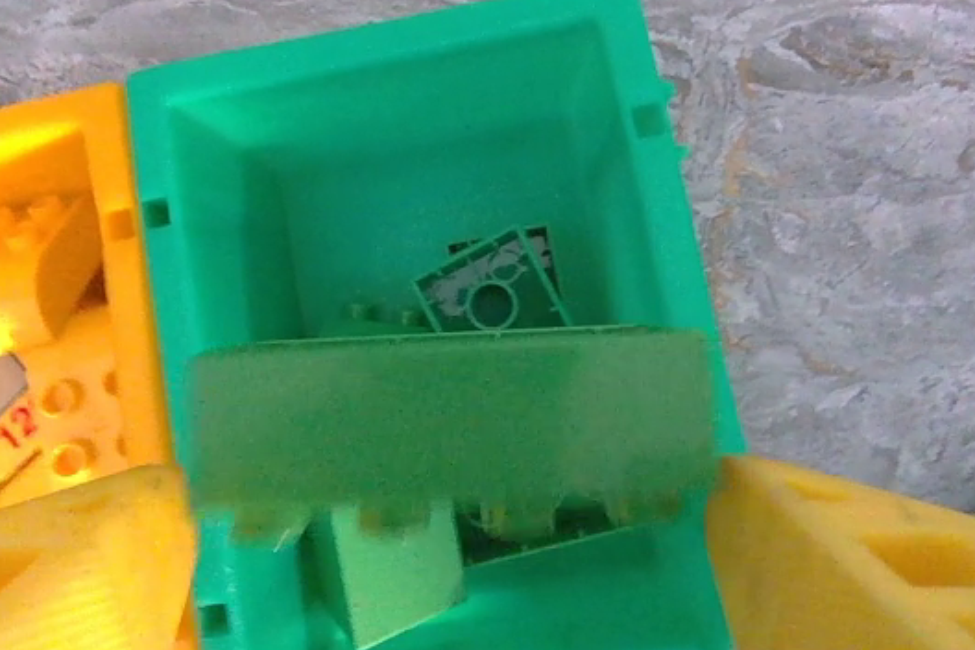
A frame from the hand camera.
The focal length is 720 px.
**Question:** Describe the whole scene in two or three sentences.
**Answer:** Yellow gripper fingers hold a long green brick over a green bin that has a few green pieces inside. To the left is part of an orange bin with orange pieces in it. Both bins rest on a mottled grey surface.

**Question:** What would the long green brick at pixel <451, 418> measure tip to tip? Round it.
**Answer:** It comes to about 6 cm.

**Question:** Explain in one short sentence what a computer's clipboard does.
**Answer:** It temporarily holds copied or cut data so it can be pasted elsewhere.

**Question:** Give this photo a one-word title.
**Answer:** Sorting

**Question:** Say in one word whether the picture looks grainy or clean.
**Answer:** Grainy

